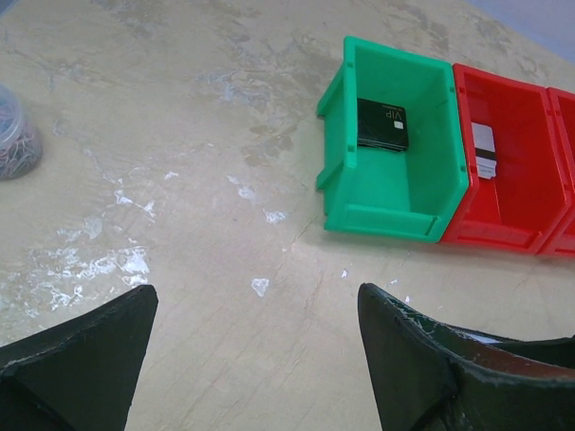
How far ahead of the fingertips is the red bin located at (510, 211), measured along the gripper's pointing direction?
It's 21.4 centimetres.

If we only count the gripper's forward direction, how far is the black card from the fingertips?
It's 29.0 centimetres.

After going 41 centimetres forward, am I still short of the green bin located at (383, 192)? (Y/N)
N

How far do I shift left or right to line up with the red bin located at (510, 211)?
Maybe 27.7 centimetres to the right.

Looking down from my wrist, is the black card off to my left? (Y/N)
N

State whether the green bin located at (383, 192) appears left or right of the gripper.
Right, no doubt.

